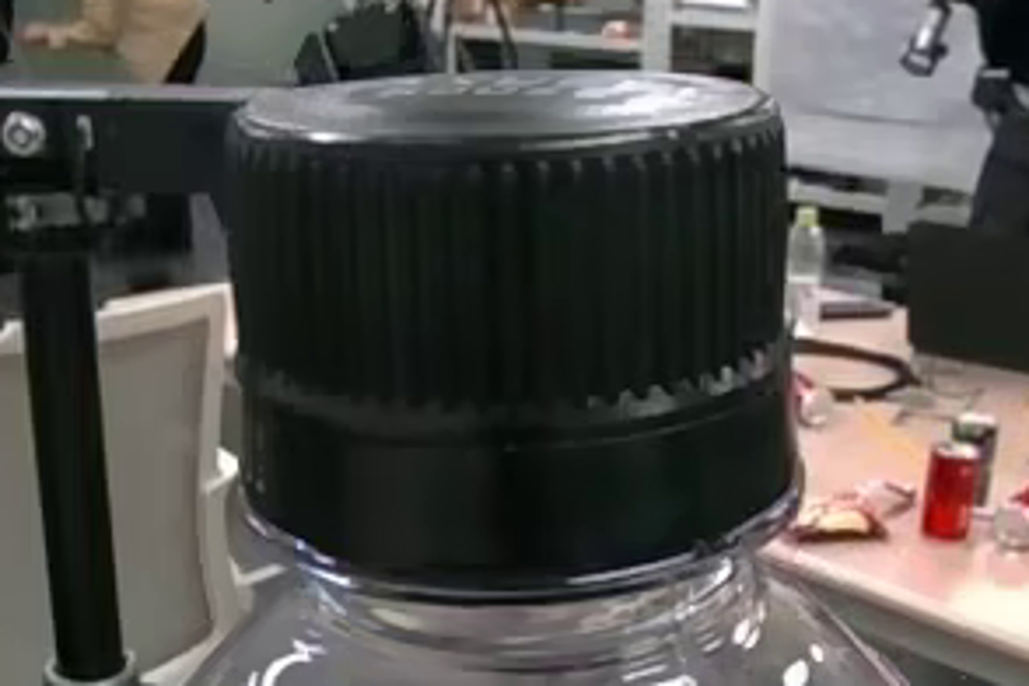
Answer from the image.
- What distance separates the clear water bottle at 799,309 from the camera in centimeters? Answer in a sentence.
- The clear water bottle at 799,309 sits about 225.4 centimeters away.
